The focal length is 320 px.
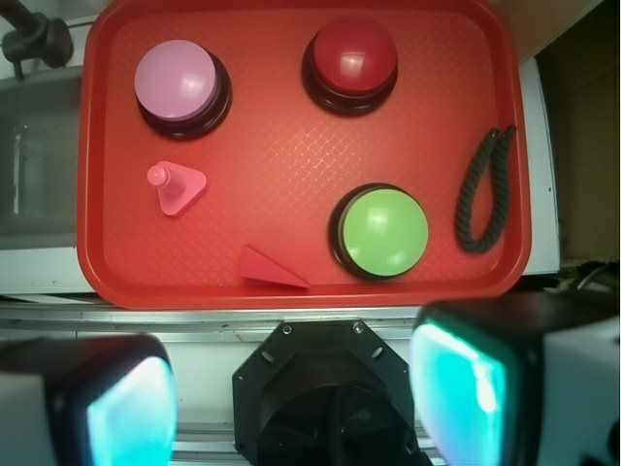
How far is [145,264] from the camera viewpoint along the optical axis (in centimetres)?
29.0

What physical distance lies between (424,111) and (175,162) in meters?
0.239

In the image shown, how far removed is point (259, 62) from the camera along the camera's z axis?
0.296 meters

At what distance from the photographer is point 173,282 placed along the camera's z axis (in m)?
0.290

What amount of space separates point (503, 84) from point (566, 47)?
8.3 cm

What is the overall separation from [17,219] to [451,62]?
449mm

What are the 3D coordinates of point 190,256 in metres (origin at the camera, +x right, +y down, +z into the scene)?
(-0.095, 0.017, 0.291)

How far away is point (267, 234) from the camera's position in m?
0.293

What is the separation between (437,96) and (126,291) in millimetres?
341

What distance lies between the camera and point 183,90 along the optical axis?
0.858 ft

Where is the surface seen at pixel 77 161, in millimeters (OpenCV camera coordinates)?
(-208, -72, 293)

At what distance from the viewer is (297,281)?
0.877 feet

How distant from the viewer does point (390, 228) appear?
26.1 centimetres

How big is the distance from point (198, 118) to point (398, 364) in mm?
273

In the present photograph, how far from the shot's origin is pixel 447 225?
296mm

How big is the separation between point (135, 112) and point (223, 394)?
27.5 cm

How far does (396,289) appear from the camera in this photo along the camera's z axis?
0.288m

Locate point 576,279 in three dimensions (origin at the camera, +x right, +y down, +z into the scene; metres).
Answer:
(0.284, 0.042, 0.299)
